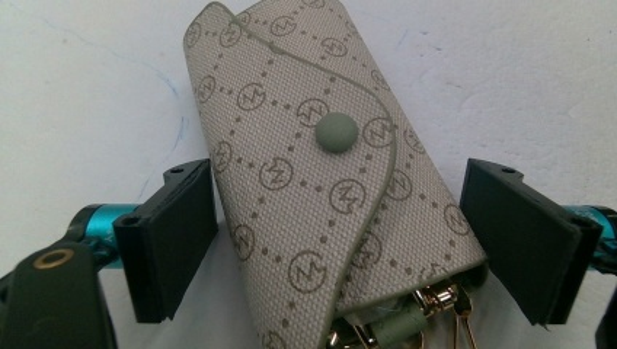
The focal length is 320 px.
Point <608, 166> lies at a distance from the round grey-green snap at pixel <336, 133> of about 4.0 inches.
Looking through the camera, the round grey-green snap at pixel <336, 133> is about 2.9 inches away.
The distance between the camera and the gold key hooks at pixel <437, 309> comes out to 2.7 inches.
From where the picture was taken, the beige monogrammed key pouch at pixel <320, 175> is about 2.9 inches away.
